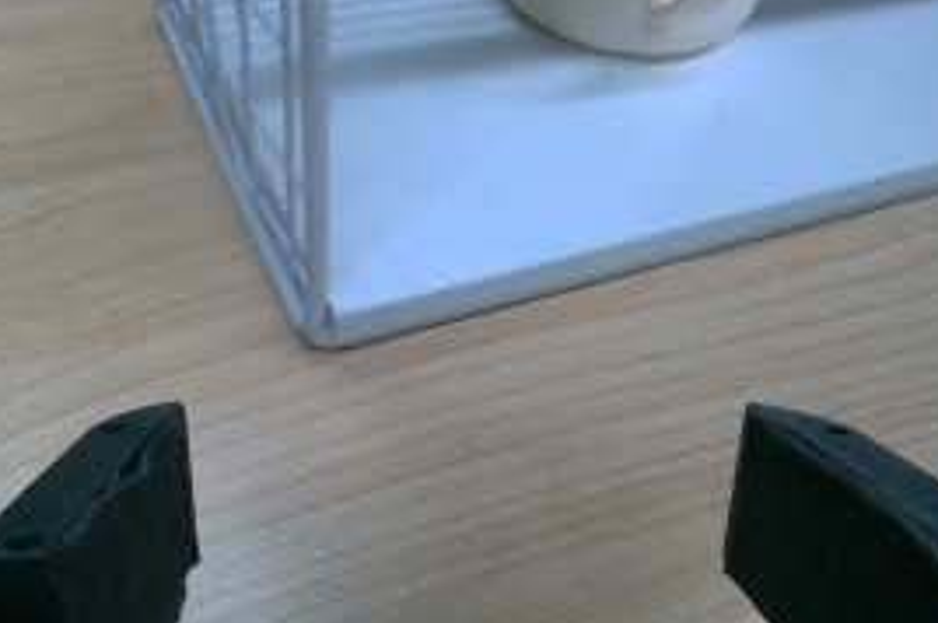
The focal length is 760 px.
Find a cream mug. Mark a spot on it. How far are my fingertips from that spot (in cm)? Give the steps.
Where the fingertips would meet: pixel (450, 456), depth ≈ 11.4 cm
Cream mug: pixel (659, 29), depth ≈ 21.8 cm
Forward = object depth - fingertip depth = 21.8 - 11.4 = 10.4 cm
Right of the fingertips ≈ 7.0 cm
Down from the fingertips ≈ -11.6 cm
Straight-line distance = sqrt(forward^2 + right^2 + down^2) = sqrt(10.4^2 + 7.0^2 + (-11.6)^2) = 17.1 cm
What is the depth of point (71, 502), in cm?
7.4
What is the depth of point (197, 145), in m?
0.218
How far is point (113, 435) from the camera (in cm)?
8.8
